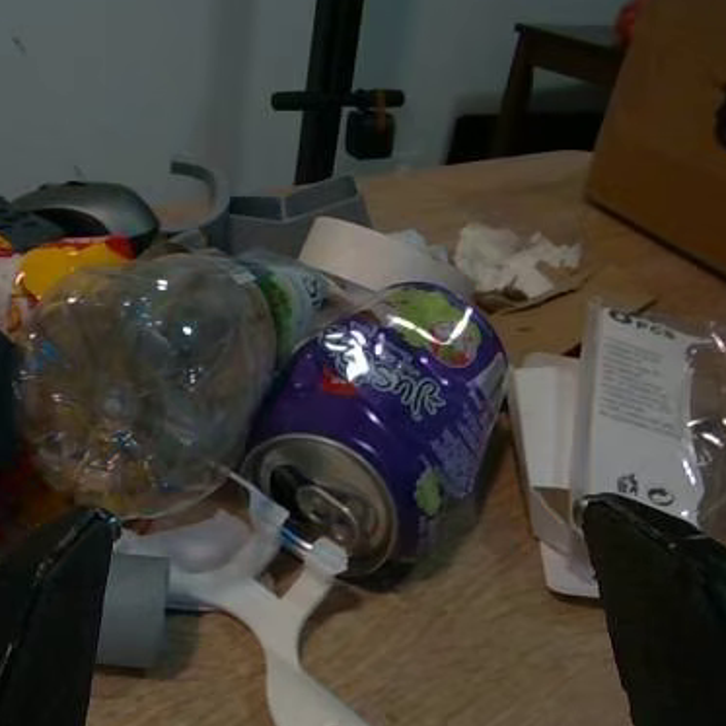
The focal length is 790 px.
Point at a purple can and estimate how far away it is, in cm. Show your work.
Location: (370, 429)
Edge pixels: (296, 351), (472, 490)
Span in pixels = √((472 − 296)² + (490 − 351)²) = 224 px
Actual span ≈ 7.0 cm
Distance = focal length × actual span / span in pixels = 790 × 7.0 / 224 = 24.7 cm
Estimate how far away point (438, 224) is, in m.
0.506
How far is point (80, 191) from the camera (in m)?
0.421
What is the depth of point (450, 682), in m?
0.217
